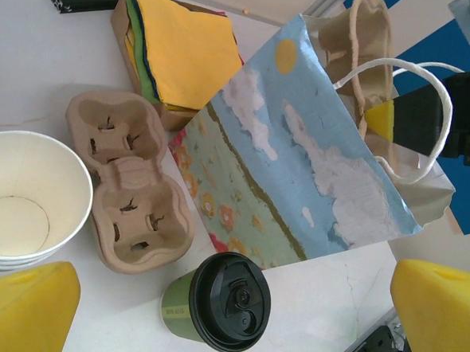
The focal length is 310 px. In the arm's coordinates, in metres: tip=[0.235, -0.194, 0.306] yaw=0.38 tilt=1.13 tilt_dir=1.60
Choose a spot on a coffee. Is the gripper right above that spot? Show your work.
Coffee: pixel (220, 300)
Where the gripper would land: (55, 330)
Gap right in the image ≈ 0.108 m
Gap up in the image ≈ 0.022 m
Image right, in the arm's axes = (cos(yaw), sin(yaw)) = (cos(0.38), sin(0.38)) = (0.929, 0.371)
Image up, in the arm's axes = (-sin(yaw), cos(yaw)) = (-0.371, 0.929)
Move = gap right × image right + gap up × image up = 0.108 × (0.929, 0.371) + 0.022 × (-0.371, 0.929) = (0.092, 0.061) m
Target = tip + move = (0.235, -0.194) + (0.092, 0.061) = (0.327, -0.133) m
Distance to move = √(0.092² + 0.061²) = 0.110 m
Lined up (within 0.02 m)? 0.110 ≥ 0.02, so no
